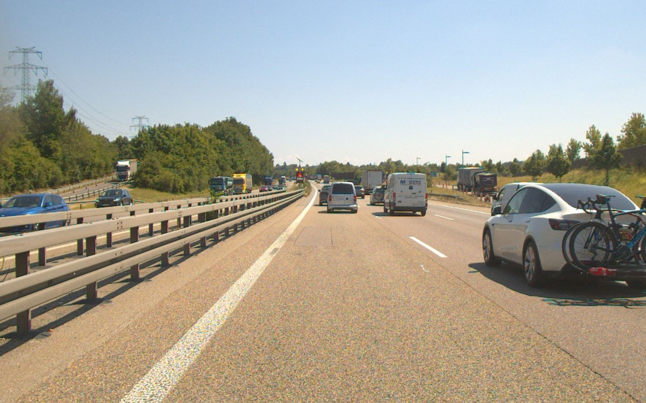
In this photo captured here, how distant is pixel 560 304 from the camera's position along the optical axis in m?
9.08

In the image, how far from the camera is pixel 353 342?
676cm

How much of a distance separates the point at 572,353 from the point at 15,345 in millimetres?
5300

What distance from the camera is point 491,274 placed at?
40.0ft

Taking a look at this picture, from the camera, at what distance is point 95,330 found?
744 cm

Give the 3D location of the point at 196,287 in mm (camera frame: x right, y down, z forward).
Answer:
(-1939, 1255, 10507)

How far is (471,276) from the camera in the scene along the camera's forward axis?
11.8 meters

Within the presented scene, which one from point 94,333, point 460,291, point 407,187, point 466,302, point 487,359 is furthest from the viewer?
point 407,187

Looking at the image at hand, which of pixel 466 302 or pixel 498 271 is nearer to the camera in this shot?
pixel 466 302

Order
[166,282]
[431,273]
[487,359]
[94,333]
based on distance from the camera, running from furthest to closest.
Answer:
1. [431,273]
2. [166,282]
3. [94,333]
4. [487,359]

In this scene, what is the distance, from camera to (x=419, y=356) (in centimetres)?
629

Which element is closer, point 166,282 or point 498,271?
point 166,282

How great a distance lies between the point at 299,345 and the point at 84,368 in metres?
1.98

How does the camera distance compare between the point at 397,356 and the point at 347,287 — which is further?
the point at 347,287

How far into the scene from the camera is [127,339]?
6.96 meters

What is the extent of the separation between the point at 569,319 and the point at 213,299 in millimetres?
4604

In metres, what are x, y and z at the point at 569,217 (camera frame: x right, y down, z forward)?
(3.55, 0.22, 9.71)

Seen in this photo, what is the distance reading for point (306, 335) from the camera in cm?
717

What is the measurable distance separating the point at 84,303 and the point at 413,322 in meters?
4.20

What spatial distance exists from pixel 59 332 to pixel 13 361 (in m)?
1.14

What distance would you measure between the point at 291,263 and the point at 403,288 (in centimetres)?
385

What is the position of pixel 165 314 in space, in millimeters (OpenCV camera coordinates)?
(-1899, 1295, 8312)

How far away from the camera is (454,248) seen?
1735cm
